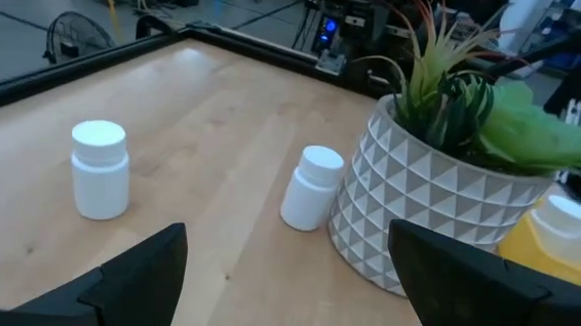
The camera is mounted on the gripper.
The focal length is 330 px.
### Moving forward 20 centimeters along where it's aimed, does the hand stay short of the plant pot at x=407, y=181?
No

### distance from fingertips to the bottle at x=101, y=158?
17.2 centimeters

### From the jaws, how far left or right is the plant pot at x=407, y=181?
Right 9.3 centimeters

